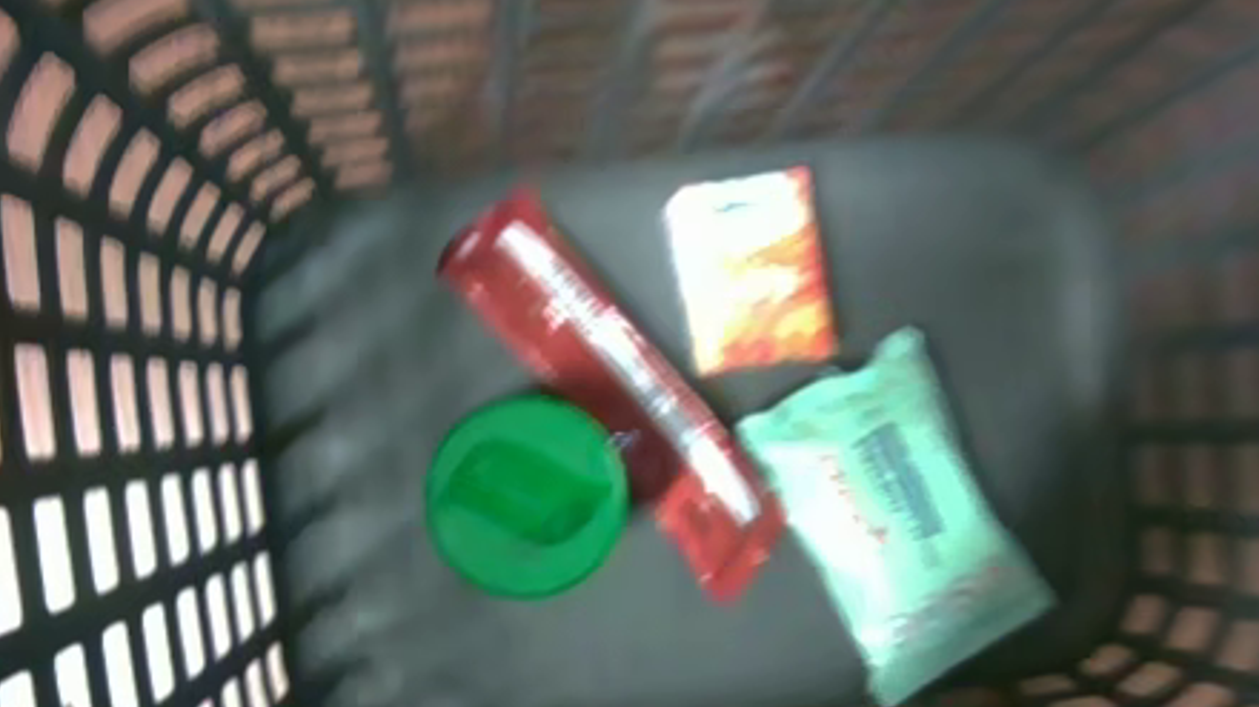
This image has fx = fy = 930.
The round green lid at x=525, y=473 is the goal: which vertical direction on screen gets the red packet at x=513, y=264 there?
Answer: Down.
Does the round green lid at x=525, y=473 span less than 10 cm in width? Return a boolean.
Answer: True
